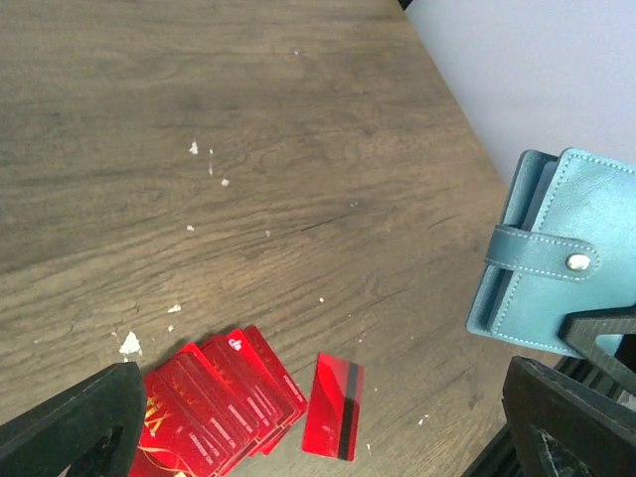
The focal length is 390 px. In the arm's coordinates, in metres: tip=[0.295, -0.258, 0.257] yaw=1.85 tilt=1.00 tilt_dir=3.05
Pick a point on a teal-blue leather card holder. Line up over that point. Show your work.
Teal-blue leather card holder: at (561, 250)
Going straight down, the gripper lands at: (161, 419)
Gap right in the picture ≈ 0.142 m
Gap up in the picture ≈ 0.071 m
Picture right, in the arm's axes = (cos(yaw), sin(yaw)) = (cos(1.85), sin(1.85)) = (-0.276, 0.961)
Picture up, in the arm's axes = (-sin(yaw), cos(yaw)) = (-0.961, -0.276)
Move = gap right × picture right + gap up × picture up = 0.142 × (-0.276, 0.961) + 0.071 × (-0.961, -0.276) = (-0.107, 0.117) m
Goal = tip + move = (0.295, -0.258) + (-0.107, 0.117) = (0.188, -0.141) m
Distance to move = √((-0.107)² + 0.117²) = 0.159 m
Lined up before the move (within 0.02 m)? 0.159 ≥ 0.02, so no
